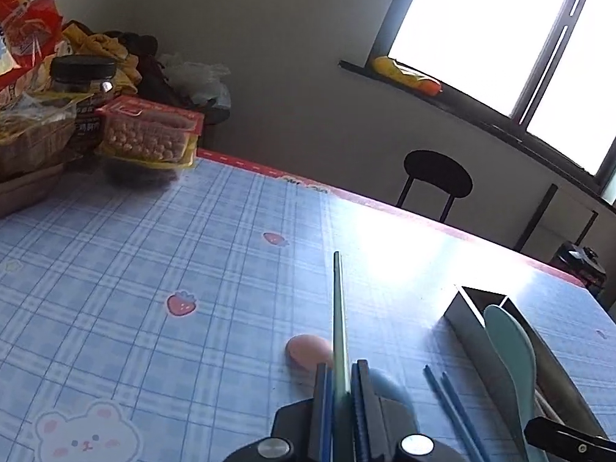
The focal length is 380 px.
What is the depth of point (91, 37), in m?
0.632
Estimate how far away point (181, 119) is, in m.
0.401
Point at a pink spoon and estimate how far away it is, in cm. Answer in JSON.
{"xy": [308, 351], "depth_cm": 29.0}
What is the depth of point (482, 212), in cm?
149.4
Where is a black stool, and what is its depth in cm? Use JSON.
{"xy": [437, 178], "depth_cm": 120.0}
